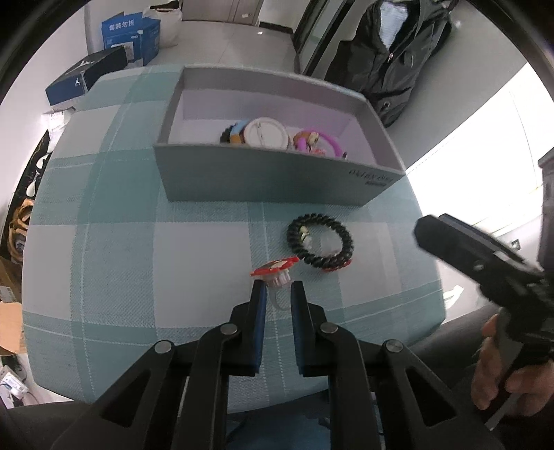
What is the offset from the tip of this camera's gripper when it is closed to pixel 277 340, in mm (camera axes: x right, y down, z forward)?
(1, 39, 7)

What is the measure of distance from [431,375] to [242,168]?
13.8 cm

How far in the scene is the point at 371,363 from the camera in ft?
0.206

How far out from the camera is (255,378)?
0.123 metres

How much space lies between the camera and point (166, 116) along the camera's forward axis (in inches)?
4.04

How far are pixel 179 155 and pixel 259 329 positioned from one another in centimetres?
9.6

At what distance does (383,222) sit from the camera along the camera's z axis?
0.205m

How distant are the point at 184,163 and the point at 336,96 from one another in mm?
159

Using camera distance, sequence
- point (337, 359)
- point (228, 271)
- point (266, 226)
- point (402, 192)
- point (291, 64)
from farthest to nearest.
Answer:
point (291, 64) → point (402, 192) → point (266, 226) → point (228, 271) → point (337, 359)

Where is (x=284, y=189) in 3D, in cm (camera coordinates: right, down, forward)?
(0.6, -3.4, 15.4)

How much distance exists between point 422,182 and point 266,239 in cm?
52.9

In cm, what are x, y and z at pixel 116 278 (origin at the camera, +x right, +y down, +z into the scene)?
(-11.1, 3.0, 11.5)

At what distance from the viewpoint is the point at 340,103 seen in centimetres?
18.0

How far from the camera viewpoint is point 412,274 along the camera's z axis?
0.195 m

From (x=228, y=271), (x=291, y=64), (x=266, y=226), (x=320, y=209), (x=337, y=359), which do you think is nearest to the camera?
(x=337, y=359)

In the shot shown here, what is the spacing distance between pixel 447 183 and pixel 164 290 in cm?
68.8

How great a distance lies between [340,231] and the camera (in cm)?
16.4

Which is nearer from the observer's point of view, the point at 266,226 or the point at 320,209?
the point at 266,226

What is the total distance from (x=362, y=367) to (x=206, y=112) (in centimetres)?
22.0

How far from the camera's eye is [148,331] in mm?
112

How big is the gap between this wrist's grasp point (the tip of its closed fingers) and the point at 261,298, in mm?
31

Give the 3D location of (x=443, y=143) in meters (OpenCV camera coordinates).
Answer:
(0.352, -0.197, 0.317)

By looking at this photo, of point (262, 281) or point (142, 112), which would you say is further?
point (142, 112)

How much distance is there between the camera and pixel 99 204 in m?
0.125

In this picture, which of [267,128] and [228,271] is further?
[267,128]

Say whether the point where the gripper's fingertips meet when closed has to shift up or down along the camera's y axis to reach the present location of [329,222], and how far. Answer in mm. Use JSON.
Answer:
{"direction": "up", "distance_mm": 46}

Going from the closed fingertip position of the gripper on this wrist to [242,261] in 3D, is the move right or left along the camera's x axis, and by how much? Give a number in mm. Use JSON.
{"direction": "left", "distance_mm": 24}
